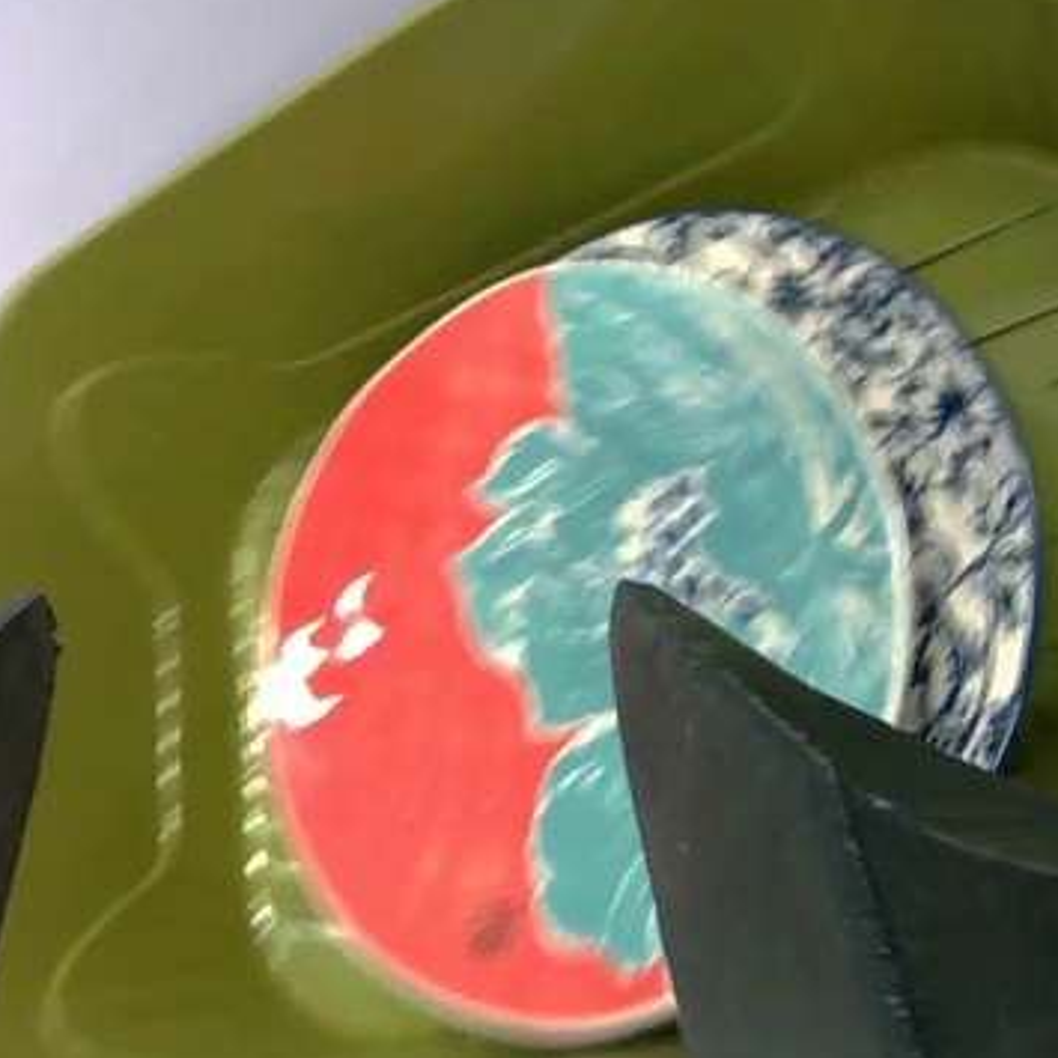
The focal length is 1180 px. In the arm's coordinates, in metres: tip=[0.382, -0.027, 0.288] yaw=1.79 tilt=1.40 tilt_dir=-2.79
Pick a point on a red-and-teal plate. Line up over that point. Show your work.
Red-and-teal plate: at (576, 669)
Spot straight below the gripper: (827, 814)
Error right in the image ≈ -0.065 m
Error up in the image ≈ 0.049 m
Image right, in the arm's axes = (cos(yaw), sin(yaw)) = (cos(1.79), sin(1.79)) = (-0.217, 0.976)
Image up, in the arm's axes = (-sin(yaw), cos(yaw)) = (-0.976, -0.217)
Move = error right × image right + error up × image up = -0.065 × (-0.217, 0.976) + 0.049 × (-0.976, -0.217) = (-0.034, -0.074) m
Target = tip + move = (0.382, -0.027) + (-0.034, -0.074) = (0.348, -0.101) m
Distance to move = √((-0.034)² + (-0.074)²) = 0.081 m
Lined up before moving (within 0.02 m)? 0.081 ≥ 0.02, so no
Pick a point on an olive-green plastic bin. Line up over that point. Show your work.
Olive-green plastic bin: at (102, 490)
Spot straight below the gripper: (827, 814)
Error right in the image ≈ -0.242 m
Error up in the image ≈ 0.148 m
Image right, in the arm's axes = (cos(yaw), sin(yaw)) = (cos(1.79), sin(1.79)) = (-0.217, 0.976)
Image up, in the arm's axes = (-sin(yaw), cos(yaw)) = (-0.976, -0.217)
Move = error right × image right + error up × image up = -0.242 × (-0.217, 0.976) + 0.148 × (-0.976, -0.217) = (-0.092, -0.268) m
Target = tip + move = (0.382, -0.027) + (-0.092, -0.268) = (0.290, -0.295) m
Distance to move = √((-0.092)² + (-0.268)²) = 0.283 m
Lined up before moving (within 0.02 m)? 0.283 ≥ 0.02, so no
